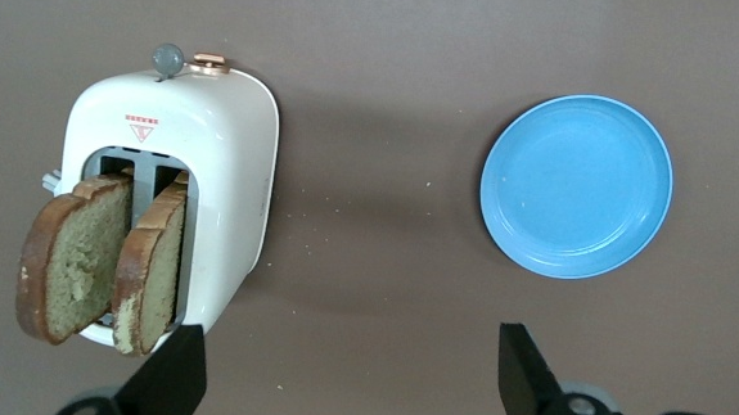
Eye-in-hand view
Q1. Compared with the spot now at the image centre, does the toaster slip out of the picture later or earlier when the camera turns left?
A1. Later.

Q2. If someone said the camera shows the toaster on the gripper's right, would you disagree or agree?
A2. Disagree.

